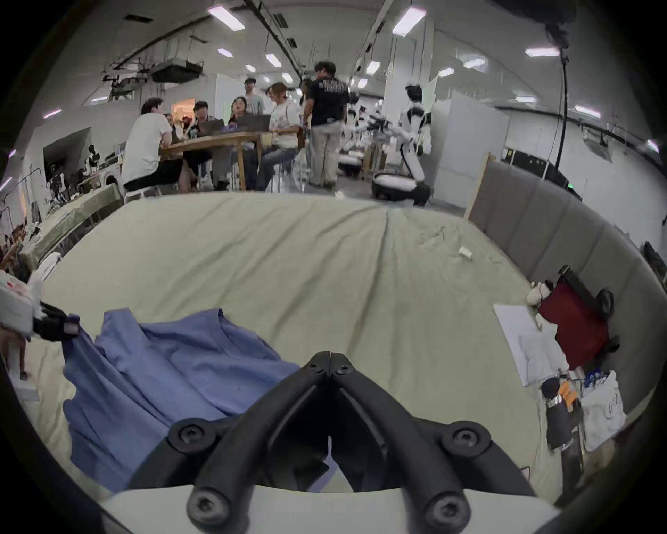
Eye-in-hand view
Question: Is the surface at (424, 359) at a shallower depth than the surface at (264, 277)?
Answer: Yes.

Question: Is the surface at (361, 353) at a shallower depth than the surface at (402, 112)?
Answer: Yes.

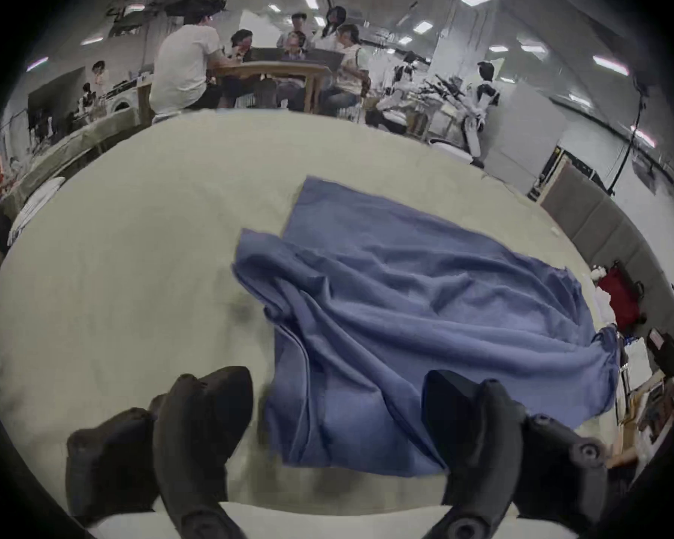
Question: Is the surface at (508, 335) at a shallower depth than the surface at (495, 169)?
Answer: Yes.

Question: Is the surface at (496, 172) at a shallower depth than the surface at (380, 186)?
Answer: No.

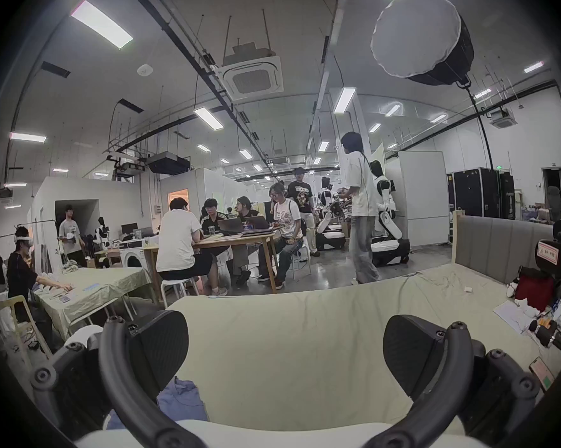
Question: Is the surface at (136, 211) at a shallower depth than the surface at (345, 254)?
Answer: No.

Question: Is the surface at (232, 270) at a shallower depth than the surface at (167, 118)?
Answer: Yes.

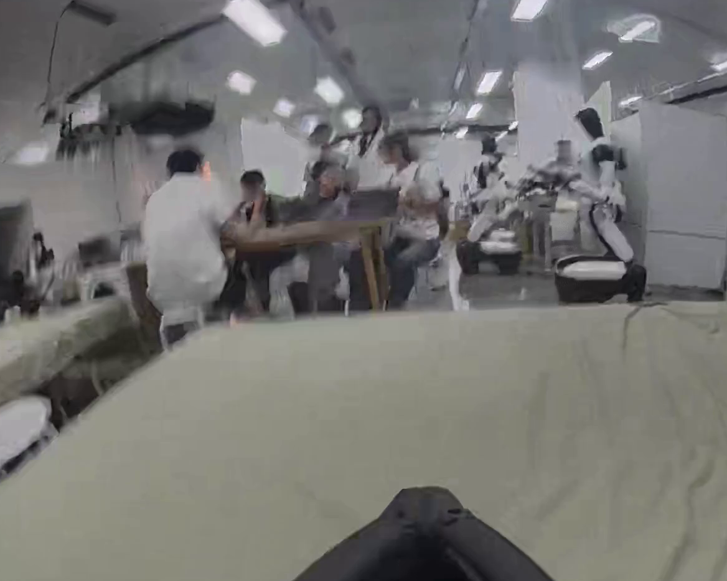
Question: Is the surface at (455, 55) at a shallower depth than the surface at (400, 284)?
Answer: No.

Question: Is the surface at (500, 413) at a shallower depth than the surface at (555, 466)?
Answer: No.

